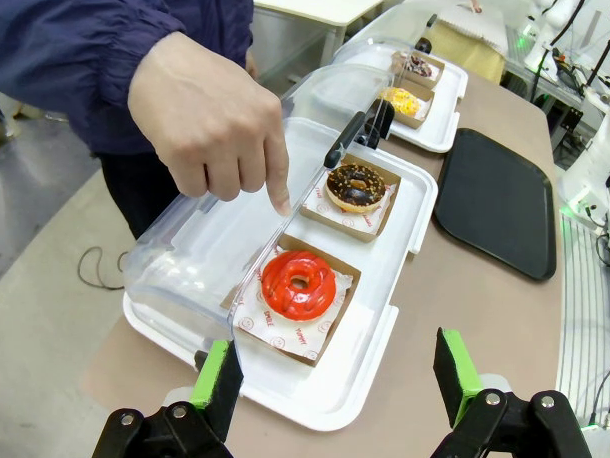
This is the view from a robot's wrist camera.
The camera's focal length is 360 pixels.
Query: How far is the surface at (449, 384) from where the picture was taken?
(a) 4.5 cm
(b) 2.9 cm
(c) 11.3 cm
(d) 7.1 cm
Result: (c)
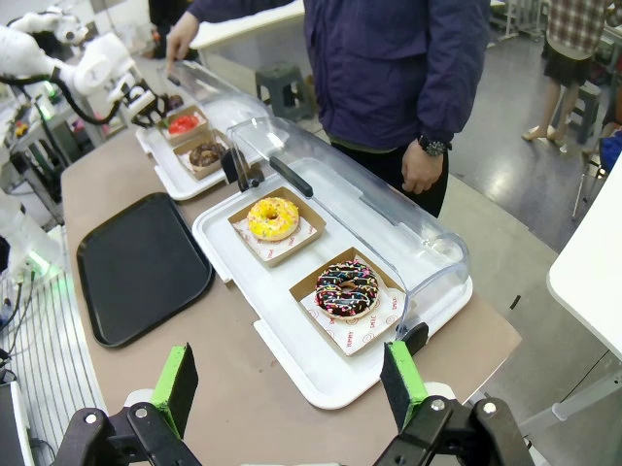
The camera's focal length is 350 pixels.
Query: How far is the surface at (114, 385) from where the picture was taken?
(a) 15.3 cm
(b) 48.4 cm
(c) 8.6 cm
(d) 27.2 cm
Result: (b)
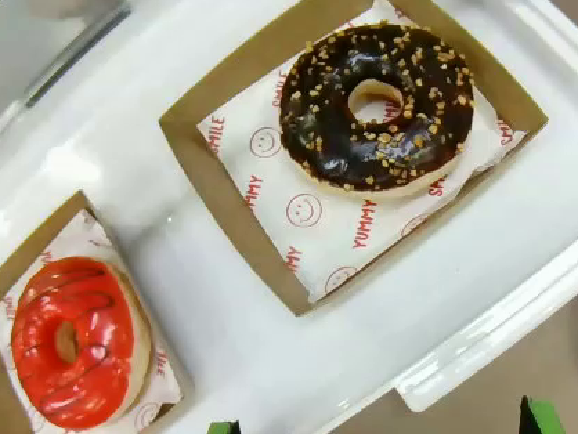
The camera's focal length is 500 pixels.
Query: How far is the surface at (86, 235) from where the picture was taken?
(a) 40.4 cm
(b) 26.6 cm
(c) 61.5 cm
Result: (b)
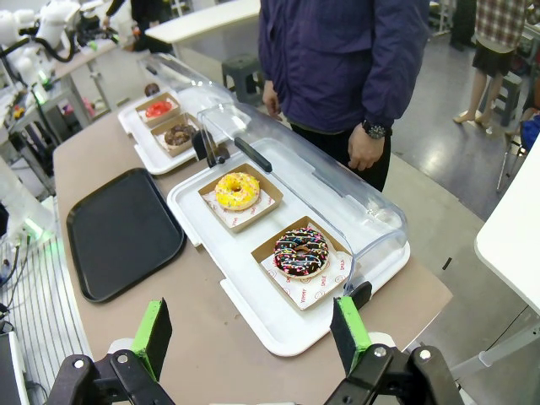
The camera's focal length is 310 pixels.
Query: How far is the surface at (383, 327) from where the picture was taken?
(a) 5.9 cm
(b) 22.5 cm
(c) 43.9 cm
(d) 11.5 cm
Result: (c)
